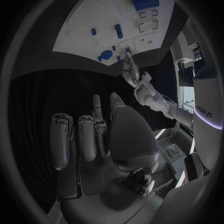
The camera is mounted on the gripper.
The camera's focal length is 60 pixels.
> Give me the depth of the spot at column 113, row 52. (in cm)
Approximately 28.2 centimetres.
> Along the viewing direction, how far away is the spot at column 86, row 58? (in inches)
Roughly 10.6 inches from the viewpoint.
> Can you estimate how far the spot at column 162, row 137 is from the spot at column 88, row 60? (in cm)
Estimated: 354.4 centimetres.
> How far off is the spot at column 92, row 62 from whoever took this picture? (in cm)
That's 33.1 centimetres.
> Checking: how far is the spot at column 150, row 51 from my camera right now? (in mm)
291 millimetres.
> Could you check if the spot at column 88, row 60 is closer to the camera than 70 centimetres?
yes
